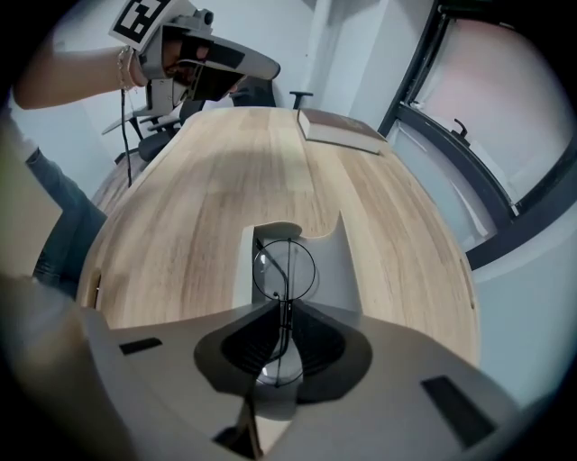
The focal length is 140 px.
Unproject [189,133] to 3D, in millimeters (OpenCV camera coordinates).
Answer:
(-252, -257, 256)

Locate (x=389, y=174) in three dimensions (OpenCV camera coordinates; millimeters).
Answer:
(241, -141, 263)

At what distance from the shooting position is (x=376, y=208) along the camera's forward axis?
0.193 m

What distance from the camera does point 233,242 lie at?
0.450 feet

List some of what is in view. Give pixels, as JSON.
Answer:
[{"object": "pale open glasses case", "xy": [335, 264]}]

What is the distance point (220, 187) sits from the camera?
17.3 cm

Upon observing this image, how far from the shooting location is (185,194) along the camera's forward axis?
6.35 inches

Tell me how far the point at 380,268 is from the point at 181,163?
1.155 feet

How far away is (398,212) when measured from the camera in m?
0.198

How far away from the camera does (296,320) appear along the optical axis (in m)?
0.091

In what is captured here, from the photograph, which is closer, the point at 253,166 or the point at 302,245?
the point at 302,245

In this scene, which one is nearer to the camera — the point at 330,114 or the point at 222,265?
the point at 222,265

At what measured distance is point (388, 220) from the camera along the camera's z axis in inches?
7.26

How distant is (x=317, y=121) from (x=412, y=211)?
0.278 metres

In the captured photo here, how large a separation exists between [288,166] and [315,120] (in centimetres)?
16.3

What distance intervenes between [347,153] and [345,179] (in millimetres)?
112

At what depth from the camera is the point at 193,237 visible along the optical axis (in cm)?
13.4

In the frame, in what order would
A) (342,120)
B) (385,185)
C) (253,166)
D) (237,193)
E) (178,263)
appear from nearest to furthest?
1. (178,263)
2. (237,193)
3. (253,166)
4. (385,185)
5. (342,120)
